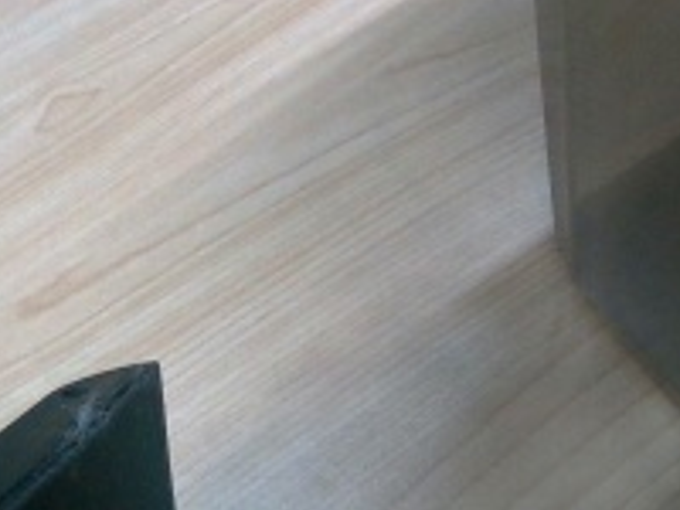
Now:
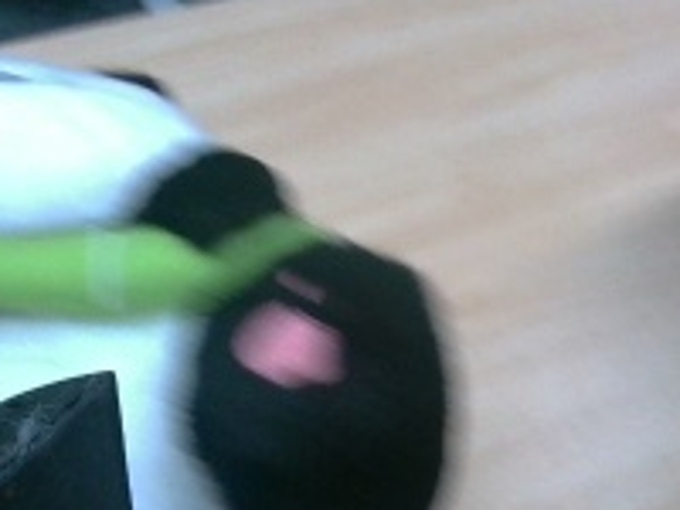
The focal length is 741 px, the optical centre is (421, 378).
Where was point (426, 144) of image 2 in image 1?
[4, 58]
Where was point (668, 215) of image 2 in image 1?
[336, 79]
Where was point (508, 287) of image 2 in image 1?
[104, 252]
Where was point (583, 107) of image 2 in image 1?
out of view
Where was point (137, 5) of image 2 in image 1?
out of view
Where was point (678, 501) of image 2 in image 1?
out of view
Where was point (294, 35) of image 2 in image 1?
out of view
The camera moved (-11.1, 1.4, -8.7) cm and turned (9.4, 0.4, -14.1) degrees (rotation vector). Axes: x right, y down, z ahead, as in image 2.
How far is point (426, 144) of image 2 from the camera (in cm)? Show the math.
In image 1: (4, 58)
Lens distortion: small
Corrected for the turn = (4, 58) rotated by (-9.4, -0.4, 14.1) degrees = (95, 107)
Parallax in x = 95 − 426 = -331 px
Pixels from centre = 95 − 421 = -326 px
Depth = (focal length × move right − pixels from centre × move ahead) ÷ parallax = (741 × (-11.1) − (-326) × (-8.7)) ÷ (-331) = (-8225.1 − 2836.2) ÷ (-331) = -11061.3 ÷ (-331) = 33.4 cm
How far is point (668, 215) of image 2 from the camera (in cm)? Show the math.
In image 1: (336, 79)
Lens distortion: small
Corrected for the turn = (336, 79) rotated by (-9.4, -0.4, 14.1) degrees = (392, 200)
Parallax in x = 392 − 668 = -276 px
Pixels from centre = 392 − 421 = -29 px
Depth = (focal length × move right − pixels from centre × move ahead) ÷ parallax = (741 × (-11.1) − (-29) × (-8.7)) ÷ (-276) = (-8225.1 − 252.3) ÷ (-276) = -8477.4 ÷ (-276) = 30.7 cm
